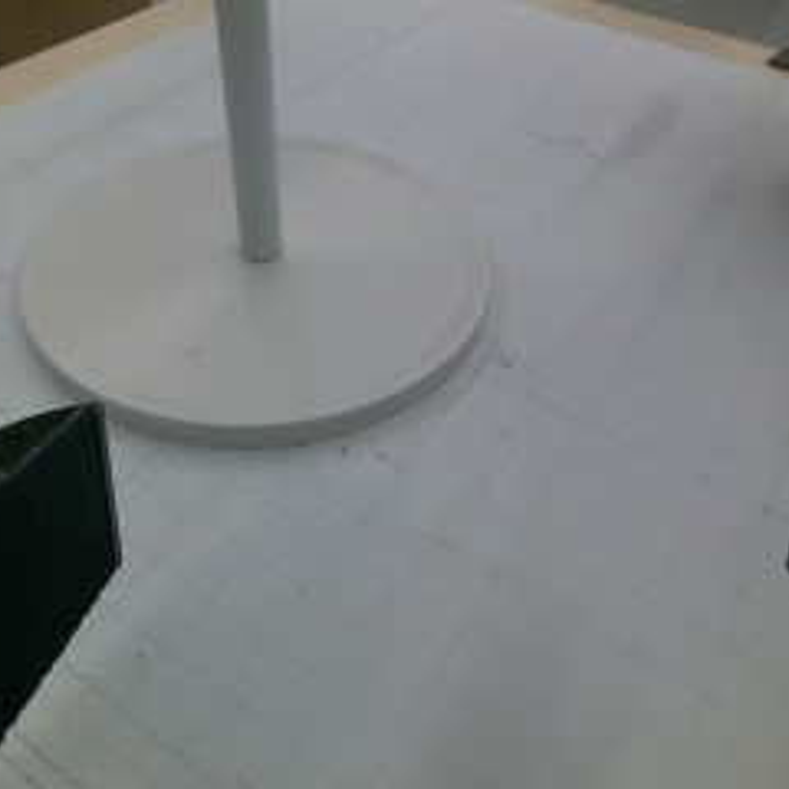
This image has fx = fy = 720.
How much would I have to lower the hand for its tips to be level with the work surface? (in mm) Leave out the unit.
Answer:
121
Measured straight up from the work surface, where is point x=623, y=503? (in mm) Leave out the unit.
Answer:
0
